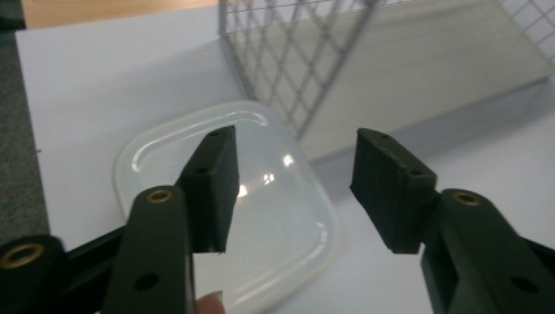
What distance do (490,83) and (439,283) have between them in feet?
1.152

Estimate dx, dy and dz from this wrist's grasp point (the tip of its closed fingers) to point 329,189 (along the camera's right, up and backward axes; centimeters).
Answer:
(3.6, -2.6, -14.1)

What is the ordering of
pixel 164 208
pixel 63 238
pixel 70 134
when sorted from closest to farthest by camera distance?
pixel 164 208, pixel 63 238, pixel 70 134

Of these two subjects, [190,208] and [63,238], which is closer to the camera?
[190,208]

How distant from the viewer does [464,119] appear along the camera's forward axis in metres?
0.317

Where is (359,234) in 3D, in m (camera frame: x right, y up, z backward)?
(0.069, -0.066, -0.241)

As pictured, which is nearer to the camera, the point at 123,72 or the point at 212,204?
the point at 212,204

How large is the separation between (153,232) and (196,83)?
230mm

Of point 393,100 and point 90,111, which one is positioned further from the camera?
point 393,100

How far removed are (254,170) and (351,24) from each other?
206 millimetres

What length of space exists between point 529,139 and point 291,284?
0.324m

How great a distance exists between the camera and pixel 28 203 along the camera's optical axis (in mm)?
797

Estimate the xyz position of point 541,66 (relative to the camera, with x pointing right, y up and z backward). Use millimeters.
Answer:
(335, 116, -359)

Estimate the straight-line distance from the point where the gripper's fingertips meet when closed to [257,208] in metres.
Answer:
0.131

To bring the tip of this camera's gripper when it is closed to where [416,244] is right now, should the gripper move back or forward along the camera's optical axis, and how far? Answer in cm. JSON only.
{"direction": "back", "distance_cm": 2.6}

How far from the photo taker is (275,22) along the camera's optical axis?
11.96 inches

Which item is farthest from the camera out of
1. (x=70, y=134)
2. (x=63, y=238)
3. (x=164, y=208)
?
(x=70, y=134)

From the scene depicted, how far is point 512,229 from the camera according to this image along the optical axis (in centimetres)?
6.3

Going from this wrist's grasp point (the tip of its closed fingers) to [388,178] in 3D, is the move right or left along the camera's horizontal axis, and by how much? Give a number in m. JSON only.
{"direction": "right", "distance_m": 0.025}

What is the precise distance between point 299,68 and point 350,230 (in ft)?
0.532

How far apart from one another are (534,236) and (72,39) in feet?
1.571

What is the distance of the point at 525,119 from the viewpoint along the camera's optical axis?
33.7 cm

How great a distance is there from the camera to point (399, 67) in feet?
1.015

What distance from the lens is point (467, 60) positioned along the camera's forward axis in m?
0.335

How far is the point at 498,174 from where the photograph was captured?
0.297 m

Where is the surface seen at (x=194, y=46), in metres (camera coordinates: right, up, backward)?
(-0.084, 0.112, -0.285)

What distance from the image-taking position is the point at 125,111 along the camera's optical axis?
24.4 cm
